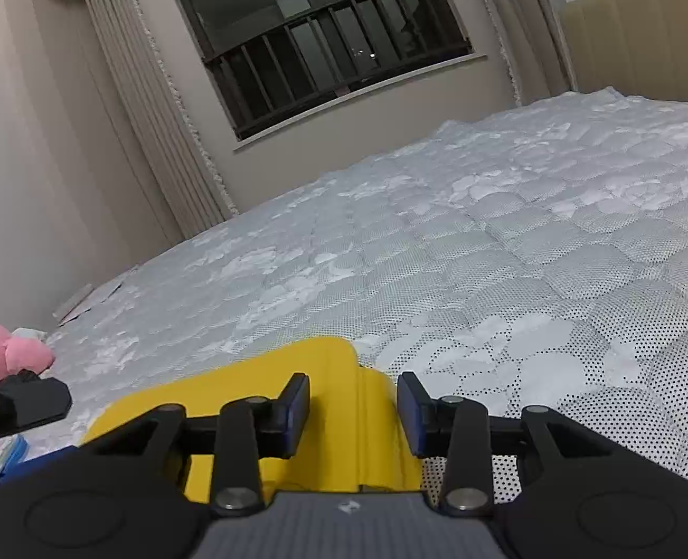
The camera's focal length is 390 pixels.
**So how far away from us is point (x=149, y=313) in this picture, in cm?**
Around 66.1cm

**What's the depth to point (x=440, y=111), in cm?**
Around 188.0cm

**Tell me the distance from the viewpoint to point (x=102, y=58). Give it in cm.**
Around 168.1cm

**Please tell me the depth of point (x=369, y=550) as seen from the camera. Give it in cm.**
Around 4.5cm

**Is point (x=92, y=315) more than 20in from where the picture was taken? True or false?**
True

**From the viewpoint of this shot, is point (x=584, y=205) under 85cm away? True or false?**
True

